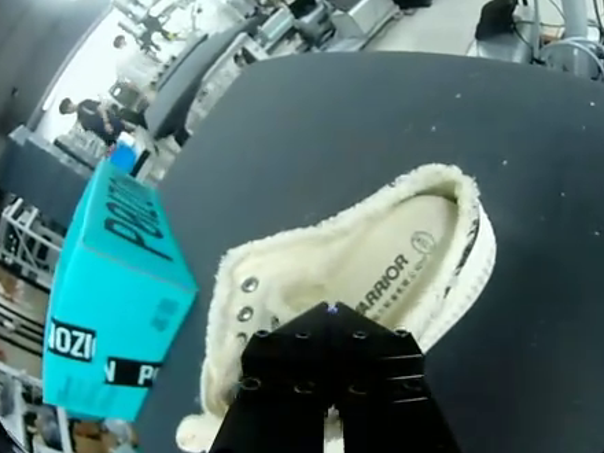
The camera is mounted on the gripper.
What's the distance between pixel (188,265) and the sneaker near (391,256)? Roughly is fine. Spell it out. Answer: twenty-nine centimetres
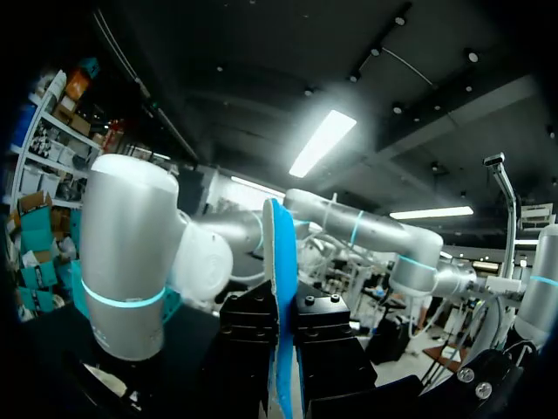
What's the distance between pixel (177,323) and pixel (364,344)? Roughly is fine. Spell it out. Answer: two hundred one centimetres
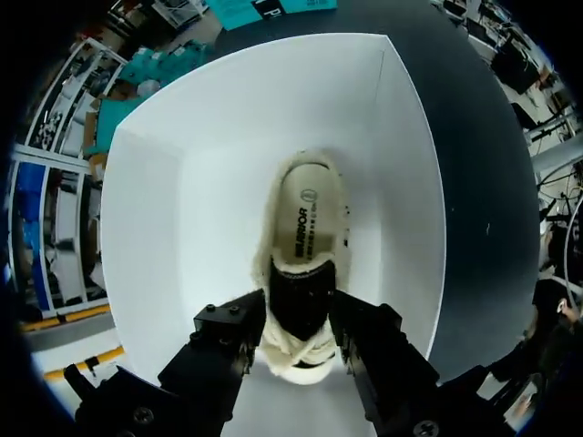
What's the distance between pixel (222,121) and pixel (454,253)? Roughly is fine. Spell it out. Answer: thirty-three centimetres
